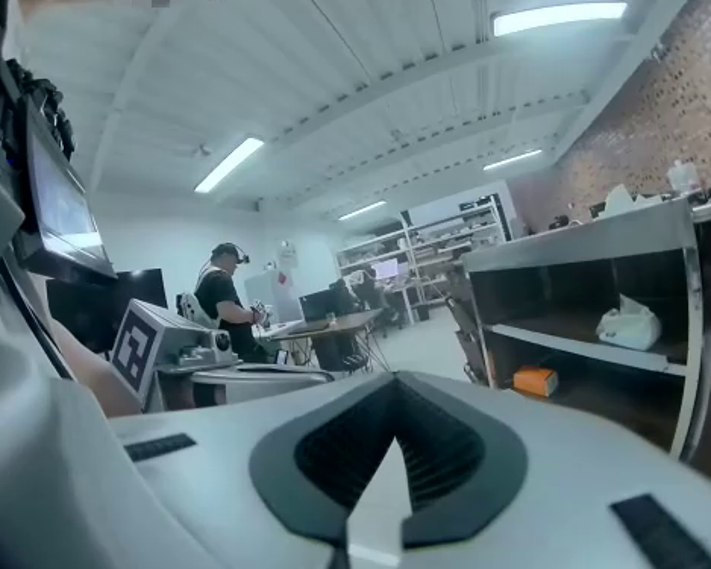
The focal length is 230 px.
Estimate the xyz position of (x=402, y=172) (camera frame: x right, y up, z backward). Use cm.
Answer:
(76.7, 193.6, -357.1)

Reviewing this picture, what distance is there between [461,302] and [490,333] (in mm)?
184

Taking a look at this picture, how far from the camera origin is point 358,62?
4.667 ft

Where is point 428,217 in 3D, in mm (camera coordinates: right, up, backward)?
(1292, 1198, -3825)

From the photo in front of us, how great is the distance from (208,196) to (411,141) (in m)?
3.14

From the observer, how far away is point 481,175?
328.4cm

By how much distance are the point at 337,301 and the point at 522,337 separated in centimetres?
265.9

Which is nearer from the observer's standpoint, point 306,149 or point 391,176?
point 306,149

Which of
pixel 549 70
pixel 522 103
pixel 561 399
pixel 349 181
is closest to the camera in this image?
pixel 561 399

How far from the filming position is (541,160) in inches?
114.57

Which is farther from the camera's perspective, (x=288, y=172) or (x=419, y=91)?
(x=288, y=172)

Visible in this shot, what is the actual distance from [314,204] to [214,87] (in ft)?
9.09

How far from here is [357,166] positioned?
132.38 inches

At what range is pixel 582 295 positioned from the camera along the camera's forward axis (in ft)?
2.13

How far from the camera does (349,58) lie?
53.69 inches

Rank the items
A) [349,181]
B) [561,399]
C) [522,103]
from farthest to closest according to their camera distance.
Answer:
1. [349,181]
2. [522,103]
3. [561,399]

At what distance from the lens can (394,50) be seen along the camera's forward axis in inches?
51.27

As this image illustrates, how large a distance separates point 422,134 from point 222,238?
3.33 m

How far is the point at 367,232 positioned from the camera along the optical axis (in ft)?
14.27

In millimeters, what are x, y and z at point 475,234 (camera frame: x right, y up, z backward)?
(1974, 811, -3365)

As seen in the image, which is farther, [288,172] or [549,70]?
[288,172]

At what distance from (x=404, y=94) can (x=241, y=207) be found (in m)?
3.05

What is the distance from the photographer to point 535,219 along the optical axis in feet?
10.66
